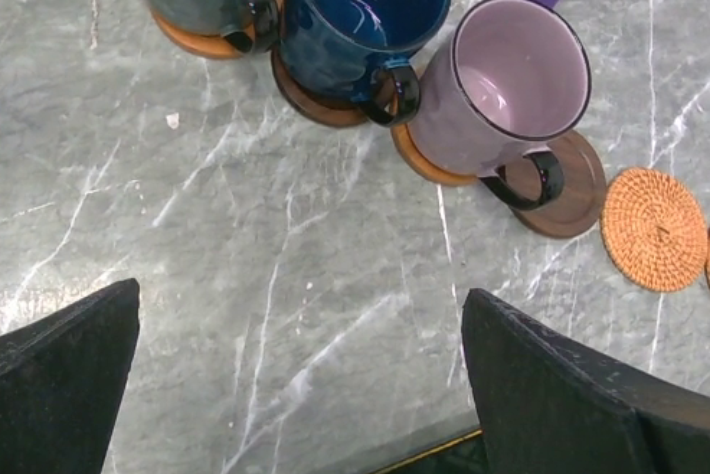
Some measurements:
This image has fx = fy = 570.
Prompt: If the goal is to get the pale lilac cup nearer the photo's vertical midline, should I tap its left or right side?
Response: right

Prompt: Taking min over x of the image's centre point and the bare dark brown coaster near x=572, y=213, which would be picked, the centre or the object?
Response: the centre

